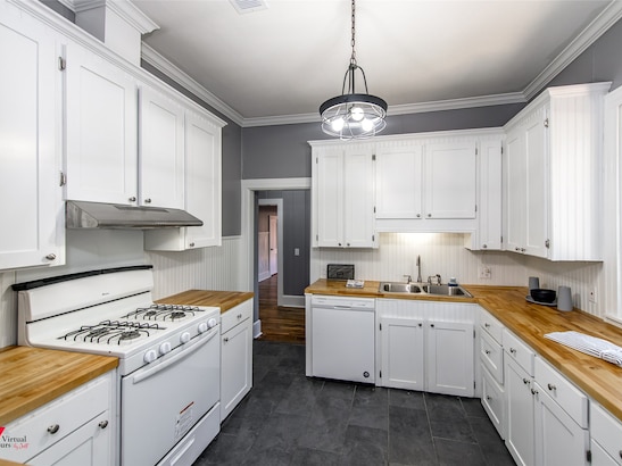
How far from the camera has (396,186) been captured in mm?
2882

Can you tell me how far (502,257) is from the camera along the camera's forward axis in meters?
2.85

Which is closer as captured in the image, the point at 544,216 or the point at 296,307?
the point at 544,216

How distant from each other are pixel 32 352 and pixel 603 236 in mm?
3403

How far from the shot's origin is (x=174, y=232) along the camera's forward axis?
7.32ft

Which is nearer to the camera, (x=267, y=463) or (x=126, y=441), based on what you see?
(x=126, y=441)

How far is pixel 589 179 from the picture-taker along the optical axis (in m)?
1.77

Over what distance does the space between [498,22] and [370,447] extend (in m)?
3.14

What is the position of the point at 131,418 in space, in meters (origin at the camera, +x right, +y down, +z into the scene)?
(-0.89, 0.93, 1.41)

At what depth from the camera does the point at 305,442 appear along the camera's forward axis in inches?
78.4

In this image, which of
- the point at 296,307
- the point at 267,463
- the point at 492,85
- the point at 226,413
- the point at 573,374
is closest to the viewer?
the point at 573,374

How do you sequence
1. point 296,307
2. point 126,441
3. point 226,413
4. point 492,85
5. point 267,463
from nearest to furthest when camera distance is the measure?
1. point 126,441
2. point 267,463
3. point 226,413
4. point 492,85
5. point 296,307

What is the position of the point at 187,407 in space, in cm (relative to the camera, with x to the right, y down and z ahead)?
(-78, 111, 178)

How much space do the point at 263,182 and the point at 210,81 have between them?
4.13 ft

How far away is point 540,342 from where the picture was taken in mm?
1418

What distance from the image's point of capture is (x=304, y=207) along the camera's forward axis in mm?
5444

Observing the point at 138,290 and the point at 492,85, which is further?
the point at 492,85

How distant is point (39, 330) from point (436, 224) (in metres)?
3.09

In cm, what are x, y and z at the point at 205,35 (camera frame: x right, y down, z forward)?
(-80, -150, 211)

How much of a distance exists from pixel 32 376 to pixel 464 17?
3.08 m

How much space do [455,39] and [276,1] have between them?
4.42 feet

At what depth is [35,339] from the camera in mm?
1492

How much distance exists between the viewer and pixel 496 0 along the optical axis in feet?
5.40
